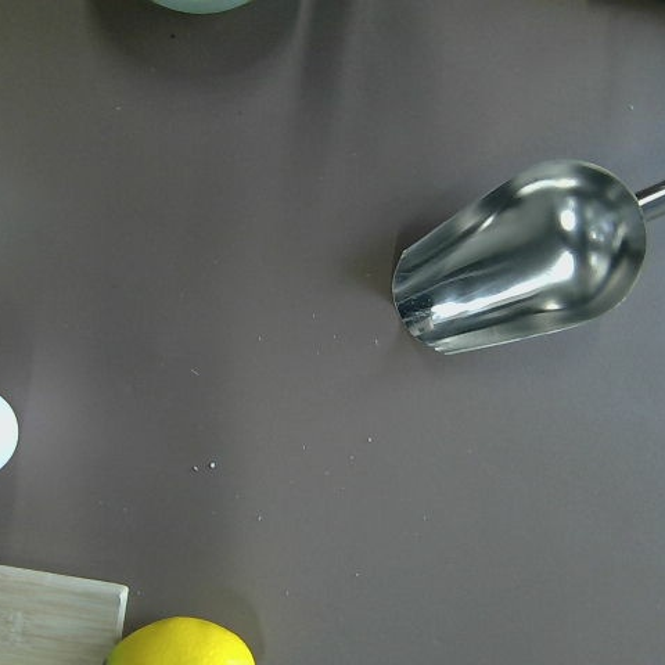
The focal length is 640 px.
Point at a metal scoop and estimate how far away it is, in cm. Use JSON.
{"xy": [522, 279], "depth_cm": 38.8}
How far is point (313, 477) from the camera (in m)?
0.414
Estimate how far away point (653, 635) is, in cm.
41.8
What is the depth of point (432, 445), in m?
0.415
